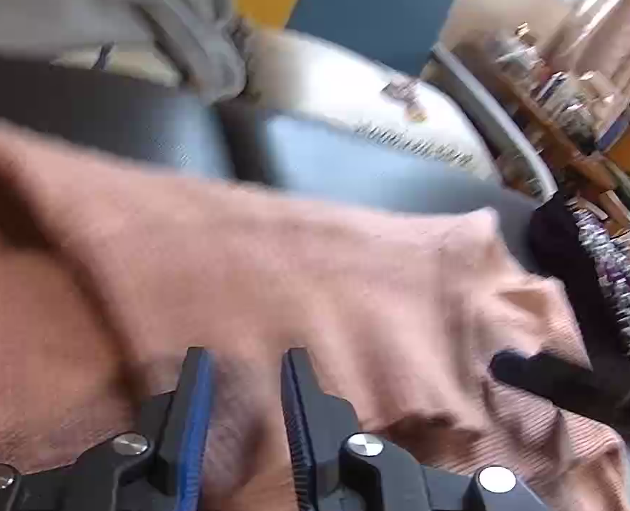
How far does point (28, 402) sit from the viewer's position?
0.102 m

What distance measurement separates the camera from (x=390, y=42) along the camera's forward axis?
81.9cm

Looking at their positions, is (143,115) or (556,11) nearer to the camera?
(143,115)

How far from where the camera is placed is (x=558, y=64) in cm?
125.3

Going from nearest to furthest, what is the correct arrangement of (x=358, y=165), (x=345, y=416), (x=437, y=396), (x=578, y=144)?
(x=345, y=416)
(x=437, y=396)
(x=358, y=165)
(x=578, y=144)

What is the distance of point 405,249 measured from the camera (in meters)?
0.209

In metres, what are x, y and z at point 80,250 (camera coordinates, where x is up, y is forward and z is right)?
(0.001, 0.128, -0.075)

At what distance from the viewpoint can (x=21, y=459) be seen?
9.2 centimetres

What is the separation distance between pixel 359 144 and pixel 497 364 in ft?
0.716

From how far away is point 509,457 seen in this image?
178mm

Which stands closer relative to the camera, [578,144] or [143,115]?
[143,115]

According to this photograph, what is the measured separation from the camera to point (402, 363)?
0.539 feet

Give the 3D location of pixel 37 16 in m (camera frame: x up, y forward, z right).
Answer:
(0.246, 0.336, -0.274)

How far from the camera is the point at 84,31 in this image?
37.8 centimetres

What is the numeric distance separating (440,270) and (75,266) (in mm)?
164

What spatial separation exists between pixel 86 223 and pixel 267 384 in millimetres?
80

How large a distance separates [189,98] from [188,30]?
287 mm

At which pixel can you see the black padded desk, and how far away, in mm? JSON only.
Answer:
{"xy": [113, 114], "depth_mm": 222}
